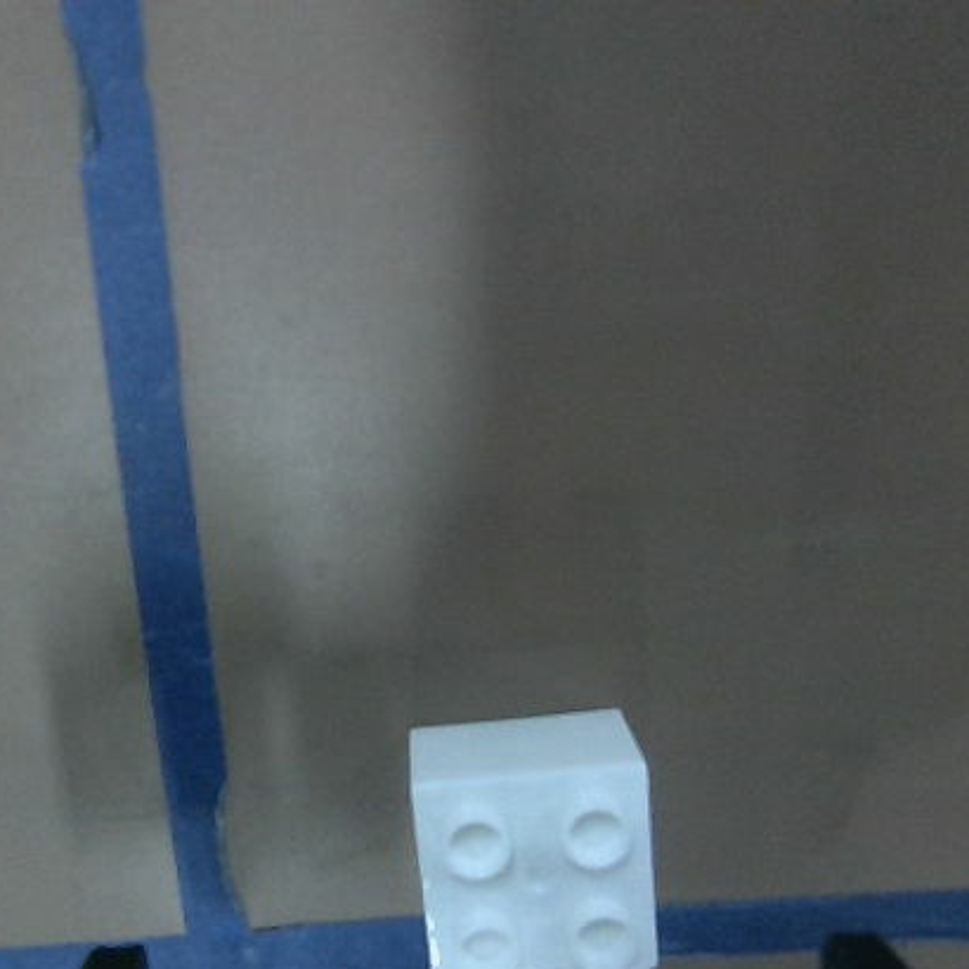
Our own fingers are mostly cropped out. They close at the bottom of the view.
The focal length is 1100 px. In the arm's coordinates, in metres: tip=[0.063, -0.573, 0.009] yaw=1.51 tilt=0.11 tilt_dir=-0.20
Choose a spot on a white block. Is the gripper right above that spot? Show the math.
White block: at (530, 809)
Spot straight below the gripper: (476, 964)
Error right in the picture ≈ 0.007 m
Error up in the picture ≈ 0.027 m
Picture right, in the arm's axes = (cos(yaw), sin(yaw)) = (cos(1.51), sin(1.51)) = (0.061, 0.998)
Picture up, in the arm's axes = (-sin(yaw), cos(yaw)) = (-0.998, 0.061)
Move = error right * picture right + error up * picture up = 0.007 * (0.061, 0.998) + 0.027 * (-0.998, 0.061) = (-0.027, 0.009) m
New position = tip + move = (0.063, -0.573) + (-0.027, 0.009) = (0.036, -0.564) m
Length of the move = sqrt((-0.027)^2 + 0.009^2) = 0.028 m
Lined up (within 0.02 m)? 0.028 >= 0.02, so no
